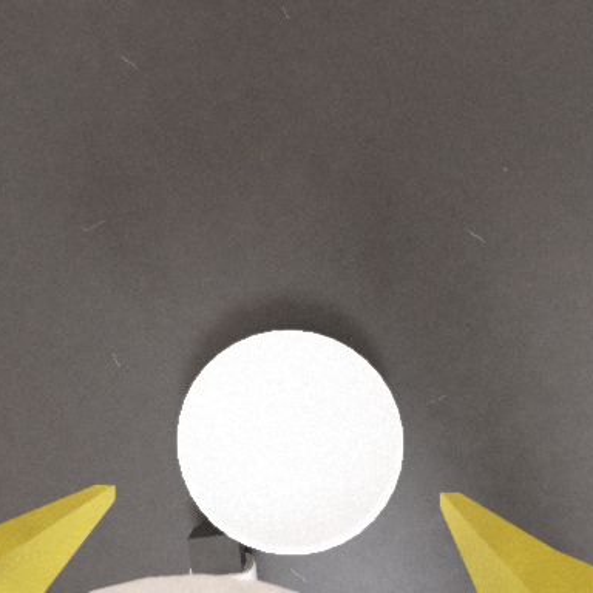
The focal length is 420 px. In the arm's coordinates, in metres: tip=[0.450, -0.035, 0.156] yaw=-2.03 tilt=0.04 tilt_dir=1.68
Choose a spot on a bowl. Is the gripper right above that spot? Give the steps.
Bowl: pixel (291, 442)
Where the gripper would land: (299, 411)
Gap right in the image ≈ -0.003 m
Gap up in the image ≈ -0.014 m
Image right, in the arm's axes = (cos(yaw), sin(yaw)) = (cos(-2.03), sin(-2.03)) = (-0.443, -0.896)
Image up, in the arm's axes = (-sin(yaw), cos(yaw)) = (0.896, -0.443)
Move = gap right * image right + gap up * image up = -0.003 * (-0.443, -0.896) + (-0.014) * (0.896, -0.443) = (-0.011, 0.009) m
Goal = tip + move = (0.450, -0.035) + (-0.011, 0.009) = (0.439, -0.026) m
Distance to move = sqrt((-0.011)^2 + 0.009^2) = 0.014 m
Lined up (within 0.02 m)? 0.014 < 0.02, so yes
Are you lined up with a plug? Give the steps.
Plug: pixel (218, 553)
Where the gripper would land: (299, 411)
Gap right in the image ≈ -0.032 m
Gap up in the image ≈ -0.058 m
Image right, in the arm's axes = (cos(yaw), sin(yaw)) = (cos(-2.03), sin(-2.03)) = (-0.443, -0.896)
Image up, in the arm's axes = (-sin(yaw), cos(yaw)) = (0.896, -0.443)
Move = gap right * image right + gap up * image up = -0.032 * (-0.443, -0.896) + (-0.058) * (0.896, -0.443) = (-0.038, 0.054) m
Goal = tip + move = (0.450, -0.035) + (-0.038, 0.054) = (0.412, 0.019) m
Distance to move = sqrt((-0.038)^2 + 0.054^2) = 0.066 m
Lined up (within 0.02 m)? 0.066 >= 0.02, so no
